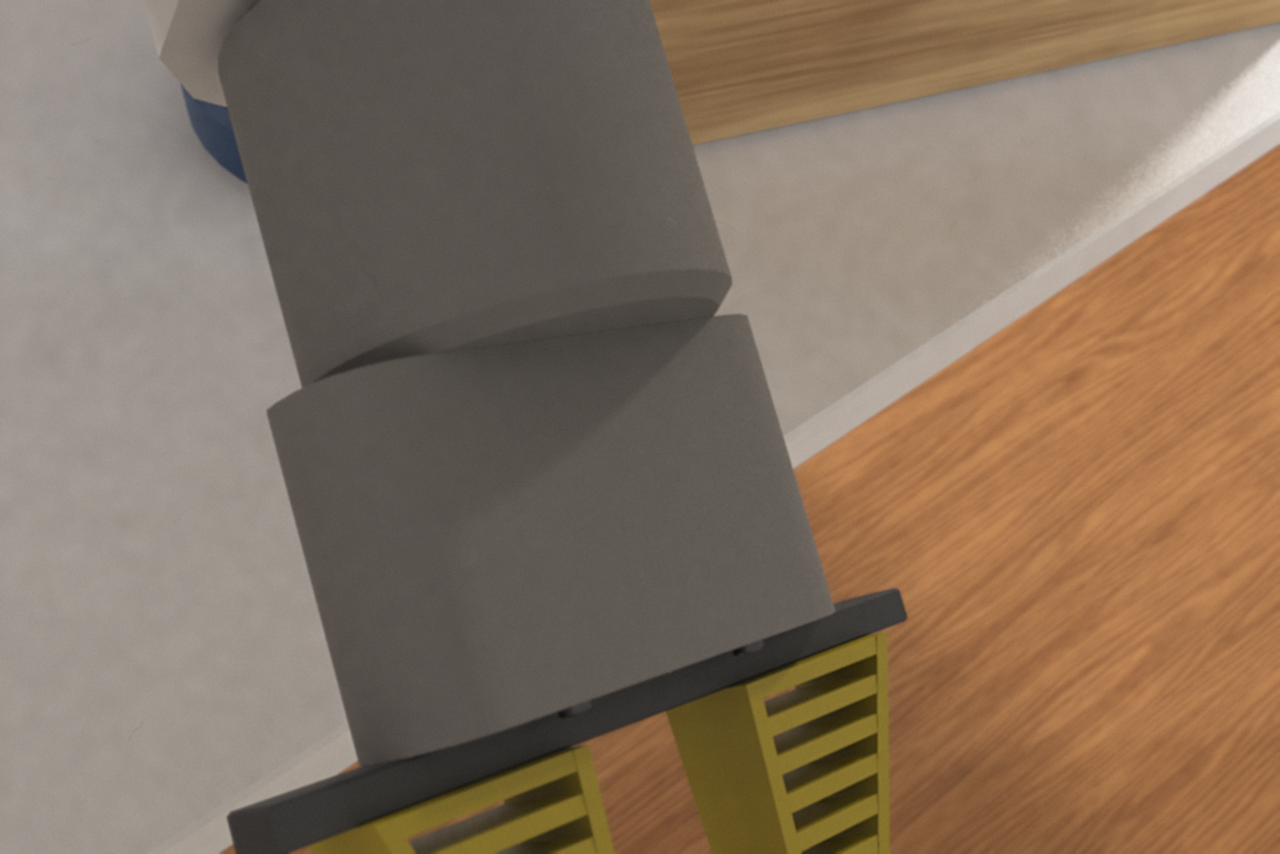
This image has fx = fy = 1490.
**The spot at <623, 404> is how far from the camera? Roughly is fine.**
21 centimetres

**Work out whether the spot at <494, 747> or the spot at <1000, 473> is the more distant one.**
the spot at <1000, 473>

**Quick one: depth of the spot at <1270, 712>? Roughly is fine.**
128 centimetres

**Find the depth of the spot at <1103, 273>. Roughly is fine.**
154 centimetres

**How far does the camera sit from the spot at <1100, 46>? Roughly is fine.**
65 centimetres

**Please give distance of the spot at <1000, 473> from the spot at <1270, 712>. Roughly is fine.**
31 centimetres

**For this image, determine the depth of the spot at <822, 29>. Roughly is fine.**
58 centimetres

